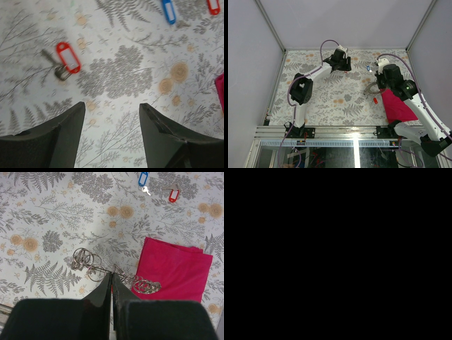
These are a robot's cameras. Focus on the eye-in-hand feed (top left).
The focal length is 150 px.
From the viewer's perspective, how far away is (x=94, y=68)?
0.797 feet

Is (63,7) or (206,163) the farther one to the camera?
(63,7)

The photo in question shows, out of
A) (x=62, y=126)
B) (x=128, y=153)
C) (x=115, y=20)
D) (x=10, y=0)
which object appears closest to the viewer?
(x=62, y=126)

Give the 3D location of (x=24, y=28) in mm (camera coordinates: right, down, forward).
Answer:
(-118, -76, 210)

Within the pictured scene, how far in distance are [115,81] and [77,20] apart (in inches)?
4.29

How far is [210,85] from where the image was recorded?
31.9cm

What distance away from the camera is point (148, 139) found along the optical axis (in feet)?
0.382

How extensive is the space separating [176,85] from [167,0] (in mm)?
154

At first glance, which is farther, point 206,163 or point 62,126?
point 62,126

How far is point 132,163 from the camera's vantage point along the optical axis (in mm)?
278

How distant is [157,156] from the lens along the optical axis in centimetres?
9.1

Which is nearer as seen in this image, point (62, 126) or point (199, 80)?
point (62, 126)

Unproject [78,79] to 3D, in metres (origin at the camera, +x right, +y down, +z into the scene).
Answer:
(-0.051, -0.008, 0.237)

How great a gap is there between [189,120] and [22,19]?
338mm

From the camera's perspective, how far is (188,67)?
29.7cm

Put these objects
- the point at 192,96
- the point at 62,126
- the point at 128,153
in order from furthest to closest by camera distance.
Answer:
the point at 192,96
the point at 128,153
the point at 62,126

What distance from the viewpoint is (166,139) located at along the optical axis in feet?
0.251

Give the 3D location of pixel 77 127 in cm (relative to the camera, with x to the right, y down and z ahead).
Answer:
(-2.7, 3.5, 12.1)

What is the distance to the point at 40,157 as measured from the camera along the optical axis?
63 mm

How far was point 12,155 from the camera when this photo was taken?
0.050 metres

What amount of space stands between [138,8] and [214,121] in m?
0.289

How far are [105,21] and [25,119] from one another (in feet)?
0.616

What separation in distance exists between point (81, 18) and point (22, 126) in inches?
7.01
